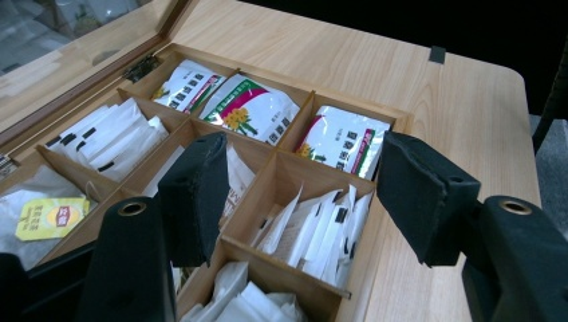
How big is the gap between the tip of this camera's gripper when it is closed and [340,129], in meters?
0.121

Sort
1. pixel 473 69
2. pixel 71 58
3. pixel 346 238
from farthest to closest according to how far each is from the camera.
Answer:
pixel 473 69 → pixel 71 58 → pixel 346 238

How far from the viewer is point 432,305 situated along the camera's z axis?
0.670 ft

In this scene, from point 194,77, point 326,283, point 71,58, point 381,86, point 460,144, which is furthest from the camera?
point 381,86

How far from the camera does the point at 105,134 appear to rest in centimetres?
20.2

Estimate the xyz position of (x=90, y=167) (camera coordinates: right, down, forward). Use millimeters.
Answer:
(-125, 4, 186)

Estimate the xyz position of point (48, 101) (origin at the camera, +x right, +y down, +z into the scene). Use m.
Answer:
(-0.155, -0.039, 0.190)

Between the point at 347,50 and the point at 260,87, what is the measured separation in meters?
0.241

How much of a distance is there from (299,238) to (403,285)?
0.101m

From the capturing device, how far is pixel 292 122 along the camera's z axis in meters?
0.213

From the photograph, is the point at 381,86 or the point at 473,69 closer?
the point at 381,86

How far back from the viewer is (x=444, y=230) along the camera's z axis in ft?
0.240

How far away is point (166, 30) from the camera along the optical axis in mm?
247

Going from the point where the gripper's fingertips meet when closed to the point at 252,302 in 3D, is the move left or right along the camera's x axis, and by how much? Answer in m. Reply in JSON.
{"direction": "left", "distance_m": 0.024}

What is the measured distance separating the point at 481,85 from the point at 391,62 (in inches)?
4.76

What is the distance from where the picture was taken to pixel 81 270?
66 millimetres

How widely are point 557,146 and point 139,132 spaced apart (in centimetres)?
146.3

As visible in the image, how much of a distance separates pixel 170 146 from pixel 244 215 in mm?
73

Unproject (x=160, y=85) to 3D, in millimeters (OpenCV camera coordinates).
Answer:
(-109, -67, 254)

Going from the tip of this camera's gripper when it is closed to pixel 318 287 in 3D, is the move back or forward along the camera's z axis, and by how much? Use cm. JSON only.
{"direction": "forward", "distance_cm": 2.8}

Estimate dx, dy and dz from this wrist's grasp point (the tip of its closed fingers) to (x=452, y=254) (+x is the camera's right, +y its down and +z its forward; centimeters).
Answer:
(3.4, 2.2, -3.6)

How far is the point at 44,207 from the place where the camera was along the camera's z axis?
0.558 feet

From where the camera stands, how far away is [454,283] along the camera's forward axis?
215mm

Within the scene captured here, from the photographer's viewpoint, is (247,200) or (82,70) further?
(82,70)

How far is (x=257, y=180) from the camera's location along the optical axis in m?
0.180

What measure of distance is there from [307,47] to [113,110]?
29.5 cm

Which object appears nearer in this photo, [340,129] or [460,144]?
[340,129]
